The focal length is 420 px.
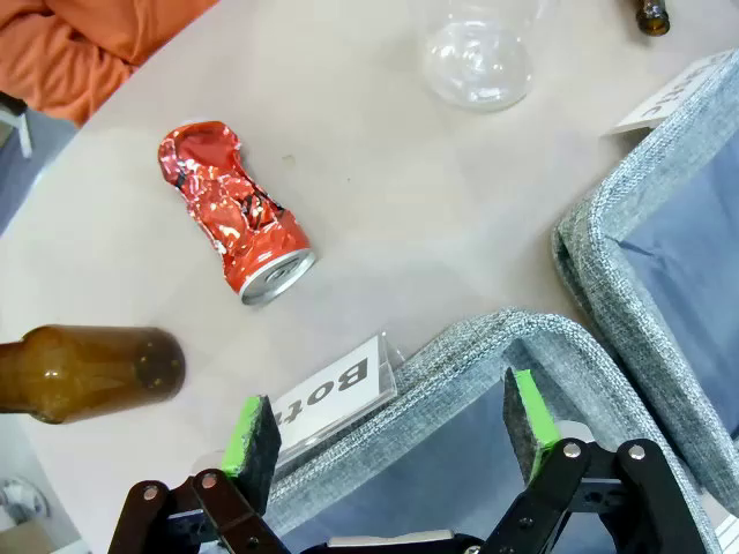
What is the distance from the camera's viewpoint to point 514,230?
0.243 metres

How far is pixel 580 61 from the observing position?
24.5cm

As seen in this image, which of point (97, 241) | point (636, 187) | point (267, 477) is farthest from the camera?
point (97, 241)

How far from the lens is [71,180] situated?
12.10 inches

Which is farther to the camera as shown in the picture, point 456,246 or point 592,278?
point 456,246

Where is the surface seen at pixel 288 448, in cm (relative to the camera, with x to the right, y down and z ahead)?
(-3.7, 7.5, 17.9)

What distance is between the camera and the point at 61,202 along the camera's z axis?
0.307 metres

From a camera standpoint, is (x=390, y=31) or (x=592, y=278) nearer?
(x=592, y=278)

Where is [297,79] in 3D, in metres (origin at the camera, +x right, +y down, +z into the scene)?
(-0.052, -0.148, 0.276)

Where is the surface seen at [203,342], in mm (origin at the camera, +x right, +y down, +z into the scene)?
(-113, 40, 269)

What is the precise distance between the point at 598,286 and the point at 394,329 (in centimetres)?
12.4

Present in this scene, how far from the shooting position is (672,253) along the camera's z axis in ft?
0.724

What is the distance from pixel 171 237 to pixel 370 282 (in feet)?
0.493

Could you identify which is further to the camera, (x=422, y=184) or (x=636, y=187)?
(x=422, y=184)

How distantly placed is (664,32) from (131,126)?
43.5cm

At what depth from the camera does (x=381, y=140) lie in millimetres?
262

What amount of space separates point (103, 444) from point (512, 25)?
45.7 cm

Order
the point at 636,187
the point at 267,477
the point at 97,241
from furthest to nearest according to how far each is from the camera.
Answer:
1. the point at 97,241
2. the point at 636,187
3. the point at 267,477

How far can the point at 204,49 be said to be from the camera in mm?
294

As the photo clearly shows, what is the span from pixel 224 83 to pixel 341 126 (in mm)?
108

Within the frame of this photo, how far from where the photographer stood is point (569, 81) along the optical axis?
0.804 ft

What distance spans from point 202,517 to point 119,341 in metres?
0.167

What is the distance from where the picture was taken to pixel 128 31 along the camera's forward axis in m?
0.330
